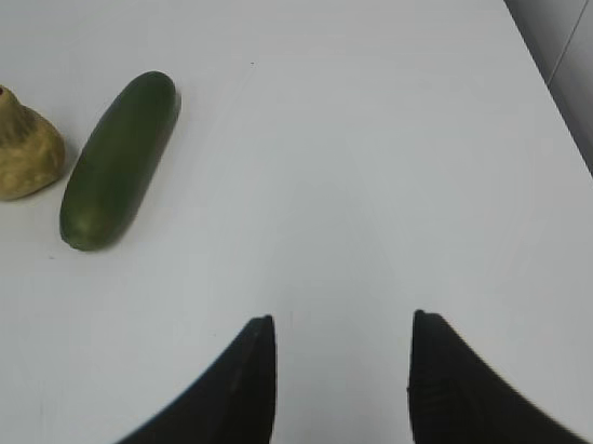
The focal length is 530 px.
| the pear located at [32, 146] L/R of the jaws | left |
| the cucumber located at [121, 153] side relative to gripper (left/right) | left |
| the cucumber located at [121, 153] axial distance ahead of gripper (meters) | 0.290 |
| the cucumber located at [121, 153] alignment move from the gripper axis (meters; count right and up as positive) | (-0.158, -0.032) |
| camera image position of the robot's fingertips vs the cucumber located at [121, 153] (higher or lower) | lower |
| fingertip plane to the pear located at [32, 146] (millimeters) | 284 |
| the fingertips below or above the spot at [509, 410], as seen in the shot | above |
